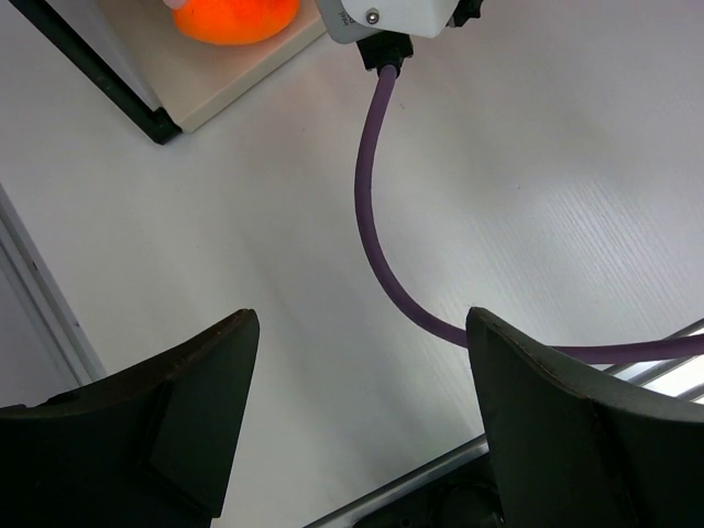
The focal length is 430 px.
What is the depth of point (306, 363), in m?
0.368
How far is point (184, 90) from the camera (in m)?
0.344
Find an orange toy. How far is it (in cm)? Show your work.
Position in the image: (221, 22)
Opposite edges: (175, 22), (289, 22)
Size in pixels = 289 − 175 = 114 px
Real size ≈ 7.9 cm
Distance = focal length × real size / size in pixels = 430 × 7.9 / 114 = 29.8 cm
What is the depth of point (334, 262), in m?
0.363
